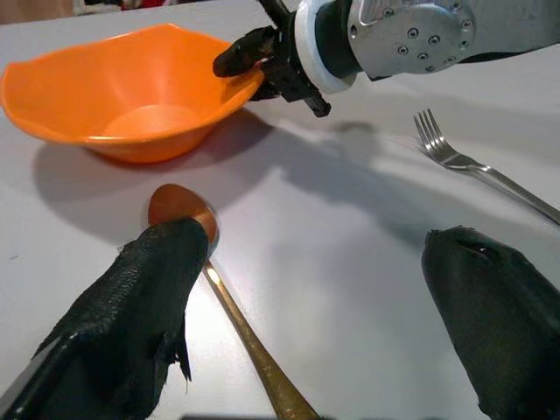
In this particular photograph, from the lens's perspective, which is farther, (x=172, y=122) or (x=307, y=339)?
(x=172, y=122)

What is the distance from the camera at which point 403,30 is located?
186 millimetres

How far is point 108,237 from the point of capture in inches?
8.80

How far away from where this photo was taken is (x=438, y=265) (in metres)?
0.092

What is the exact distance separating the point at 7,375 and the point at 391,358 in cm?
18.4

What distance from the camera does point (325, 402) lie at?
0.165 m

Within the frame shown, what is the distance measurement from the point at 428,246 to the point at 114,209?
0.209 meters

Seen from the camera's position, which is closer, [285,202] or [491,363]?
[491,363]

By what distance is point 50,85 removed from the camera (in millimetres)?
279

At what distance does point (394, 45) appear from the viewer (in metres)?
0.195

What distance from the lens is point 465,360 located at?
8.2 centimetres

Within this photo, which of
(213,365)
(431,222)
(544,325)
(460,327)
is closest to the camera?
(544,325)

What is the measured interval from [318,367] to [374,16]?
18.7cm

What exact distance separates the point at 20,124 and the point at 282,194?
0.173 m

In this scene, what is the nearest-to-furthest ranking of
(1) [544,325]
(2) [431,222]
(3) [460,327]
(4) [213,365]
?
(1) [544,325], (3) [460,327], (4) [213,365], (2) [431,222]

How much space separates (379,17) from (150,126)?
21.0cm

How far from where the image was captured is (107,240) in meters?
0.222

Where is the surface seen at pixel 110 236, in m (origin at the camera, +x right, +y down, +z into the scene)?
(-0.110, 0.016, 0.224)

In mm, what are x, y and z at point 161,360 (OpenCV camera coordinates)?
(-24, 29, 70)

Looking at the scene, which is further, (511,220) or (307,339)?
(511,220)

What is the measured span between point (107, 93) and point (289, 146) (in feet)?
0.572

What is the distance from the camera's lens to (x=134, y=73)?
0.329 m

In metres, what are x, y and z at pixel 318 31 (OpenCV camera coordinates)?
(0.021, -0.112, 0.218)
